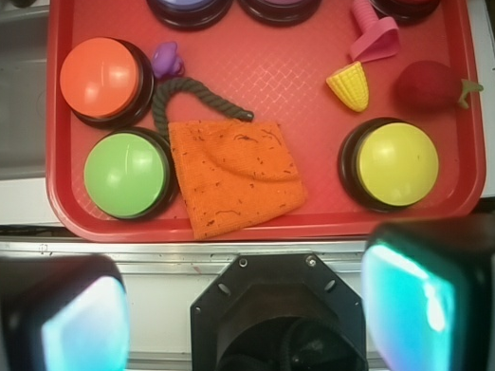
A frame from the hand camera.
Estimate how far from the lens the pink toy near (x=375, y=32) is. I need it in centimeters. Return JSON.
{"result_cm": 26.6}
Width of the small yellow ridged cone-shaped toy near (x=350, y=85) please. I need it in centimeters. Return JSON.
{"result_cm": 3.0}
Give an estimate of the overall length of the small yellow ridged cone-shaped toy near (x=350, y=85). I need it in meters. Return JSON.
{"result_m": 0.044}
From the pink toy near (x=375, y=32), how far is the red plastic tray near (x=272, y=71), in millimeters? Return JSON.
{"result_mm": 97}
